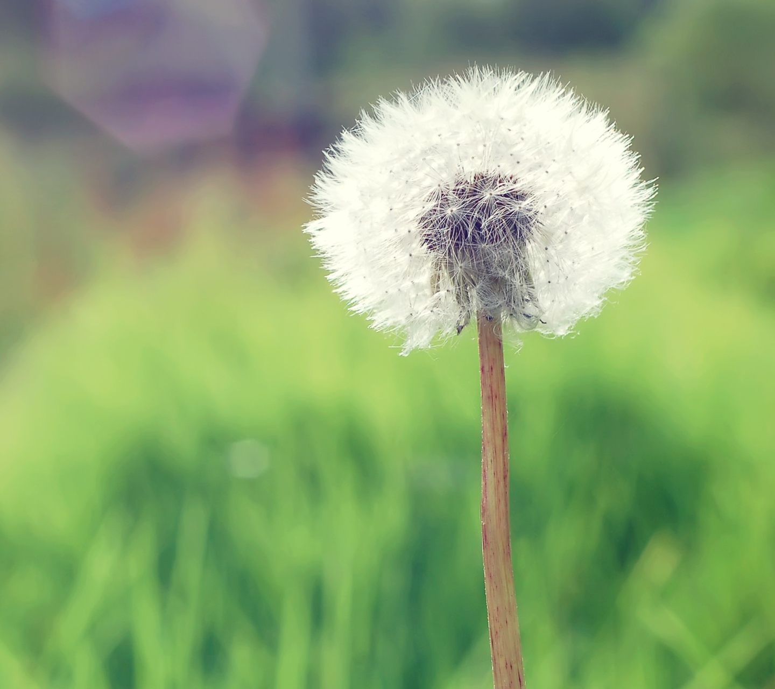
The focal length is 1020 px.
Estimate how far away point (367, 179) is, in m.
0.138
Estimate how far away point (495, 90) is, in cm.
14.1
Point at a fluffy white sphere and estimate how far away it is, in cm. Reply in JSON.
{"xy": [480, 209], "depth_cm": 13.1}
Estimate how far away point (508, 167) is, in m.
0.131
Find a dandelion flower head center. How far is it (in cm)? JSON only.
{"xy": [483, 246], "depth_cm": 13.1}
